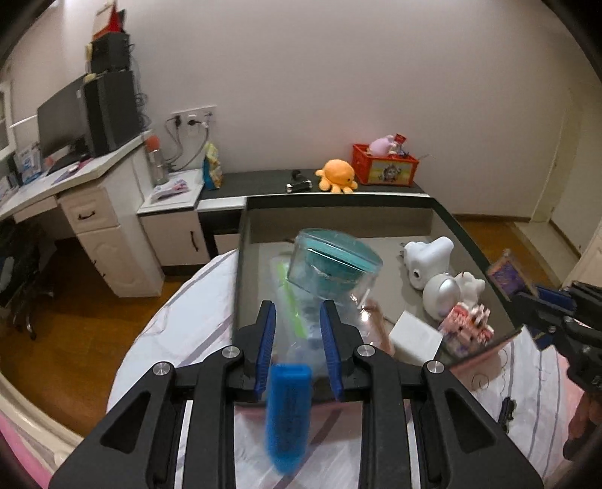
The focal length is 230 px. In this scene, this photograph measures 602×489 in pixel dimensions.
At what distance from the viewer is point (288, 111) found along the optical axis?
1.029 m

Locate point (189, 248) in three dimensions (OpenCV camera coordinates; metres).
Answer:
(-0.510, 0.000, 1.034)

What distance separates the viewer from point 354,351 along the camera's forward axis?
0.078 m

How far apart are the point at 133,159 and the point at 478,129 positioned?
213.9 centimetres

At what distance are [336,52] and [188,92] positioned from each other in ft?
2.486

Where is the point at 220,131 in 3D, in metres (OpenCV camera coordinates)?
(-0.388, -0.598, 1.041)

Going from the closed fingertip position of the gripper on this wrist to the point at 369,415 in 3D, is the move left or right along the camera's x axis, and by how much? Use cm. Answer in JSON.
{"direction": "right", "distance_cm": 2.1}

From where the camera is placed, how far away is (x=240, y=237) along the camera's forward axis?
22.7 cm

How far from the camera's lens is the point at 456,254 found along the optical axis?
25.6cm

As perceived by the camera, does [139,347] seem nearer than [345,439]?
No

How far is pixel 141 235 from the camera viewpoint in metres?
0.903

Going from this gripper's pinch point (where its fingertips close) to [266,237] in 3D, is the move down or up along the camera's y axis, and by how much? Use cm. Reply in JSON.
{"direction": "up", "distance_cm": 4.9}

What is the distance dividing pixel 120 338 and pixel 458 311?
1.275 meters

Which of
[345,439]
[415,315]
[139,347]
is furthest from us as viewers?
[415,315]

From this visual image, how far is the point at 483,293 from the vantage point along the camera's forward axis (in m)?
0.201

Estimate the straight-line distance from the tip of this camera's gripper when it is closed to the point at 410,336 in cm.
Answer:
11.6

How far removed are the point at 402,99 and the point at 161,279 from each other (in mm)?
1667

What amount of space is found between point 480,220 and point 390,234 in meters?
2.175

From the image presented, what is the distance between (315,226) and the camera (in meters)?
0.300

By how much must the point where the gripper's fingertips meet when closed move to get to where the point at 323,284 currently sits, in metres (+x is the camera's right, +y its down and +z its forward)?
(0.015, -0.015, -0.007)

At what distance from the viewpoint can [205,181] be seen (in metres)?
1.019

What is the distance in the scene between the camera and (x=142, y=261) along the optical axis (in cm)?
91.1

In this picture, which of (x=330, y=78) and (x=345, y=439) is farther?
(x=330, y=78)

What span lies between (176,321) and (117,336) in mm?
1066

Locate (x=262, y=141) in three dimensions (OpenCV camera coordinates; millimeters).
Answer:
(-176, -555, 1115)

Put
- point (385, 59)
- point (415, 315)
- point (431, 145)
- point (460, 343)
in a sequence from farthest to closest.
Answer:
point (431, 145) → point (385, 59) → point (415, 315) → point (460, 343)

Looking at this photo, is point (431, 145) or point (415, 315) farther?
point (431, 145)
